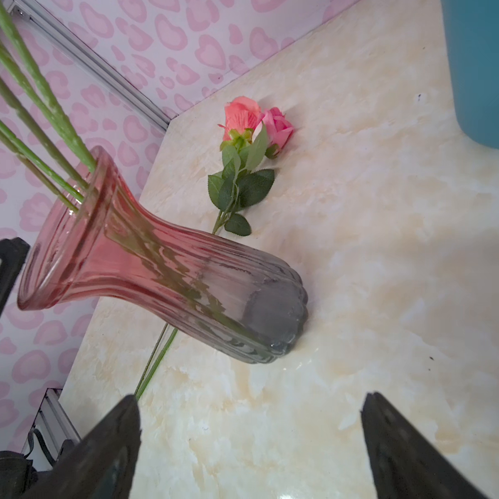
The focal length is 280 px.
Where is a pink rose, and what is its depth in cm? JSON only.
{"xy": [278, 125], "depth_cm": 37.8}
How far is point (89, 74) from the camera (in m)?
0.721
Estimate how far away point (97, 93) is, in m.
0.735
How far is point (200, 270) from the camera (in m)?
0.204
